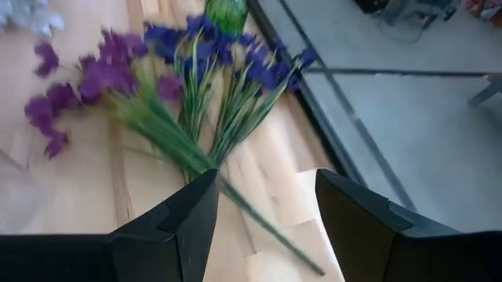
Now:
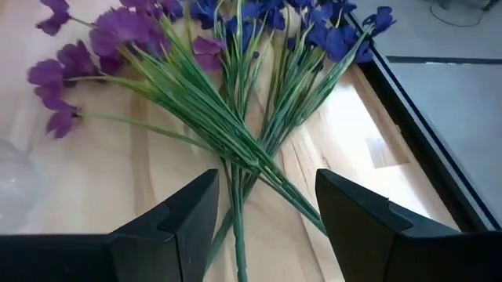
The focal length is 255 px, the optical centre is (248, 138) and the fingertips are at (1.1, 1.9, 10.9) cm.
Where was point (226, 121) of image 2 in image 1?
[183, 141]
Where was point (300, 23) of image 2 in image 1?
[244, 58]
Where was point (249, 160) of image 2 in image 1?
[200, 170]
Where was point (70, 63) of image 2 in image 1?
[59, 99]
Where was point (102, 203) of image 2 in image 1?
[89, 210]
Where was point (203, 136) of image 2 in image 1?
[166, 154]
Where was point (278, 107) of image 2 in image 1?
[225, 127]
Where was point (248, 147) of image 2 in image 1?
[200, 161]
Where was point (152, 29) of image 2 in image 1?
[125, 73]
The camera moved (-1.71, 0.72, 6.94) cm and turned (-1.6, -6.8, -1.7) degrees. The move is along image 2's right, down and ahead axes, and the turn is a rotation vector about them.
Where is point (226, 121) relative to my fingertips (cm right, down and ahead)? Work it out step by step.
Same point in image 1: (183, 141)
Lens distortion: small
With the camera's turn undone = (183, 141) rotated by (1.6, 6.8, 1.7) degrees = (214, 132)
Shift in x = 214 - 226 = -12 px
Pixels from centre = 214 - 248 = -34 px
Depth = (focal length × move right - pixels from centre × move ahead) / shift = (255 × (-1.71) - (-34) × 6.94) / (-12) = (-436.05 - (-235.96)) / (-12) = -200.09 / (-12) = 16.7 cm
Right of the camera = (x - centre x) × depth / focal length = (226 - 248) × 16.7 / 255 = -1.4 cm
Down from the camera = (y - centre y) × depth / focal length = (121 - 138) × 16.7 / 255 = -1.1 cm
From the fingertips = (right, down, depth) - fingertips = (-1.4, -1.1, 16.7) - (1.1, 1.9, 10.9) = (-2.5, -3.0, 5.8) cm
Between the fingers? no
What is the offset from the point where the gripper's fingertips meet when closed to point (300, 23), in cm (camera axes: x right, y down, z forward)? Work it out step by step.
Same point in image 1: (244, 58)
Lens distortion: small
With the camera's turn undone = (244, 58) rotated by (1.6, 6.8, 1.7) degrees = (277, 50)
Shift in y = 50 - 23 = 27 px
Pixels from centre = 50 - 138 = -88 px
Depth = (focal length × move down - pixels from centre × move ahead) / shift = (255 × 0.72 - (-88) × 6.94) / 27 = (183.6 - (-610.72)) / 27 = 794.32 / 27 = 29.4 cm
Right of the camera = (x - centre x) × depth / focal length = (300 - 248) × 29.4 / 255 = 6.0 cm
Down from the camera = (y - centre y) × depth / focal length = (23 - 138) × 29.4 / 255 = -13.3 cm
From the fingertips = (right, down, depth) - fingertips = (6.0, -13.3, 29.4) - (1.1, 1.9, 10.9) = (4.9, -15.2, 18.5) cm
Between the fingers? no
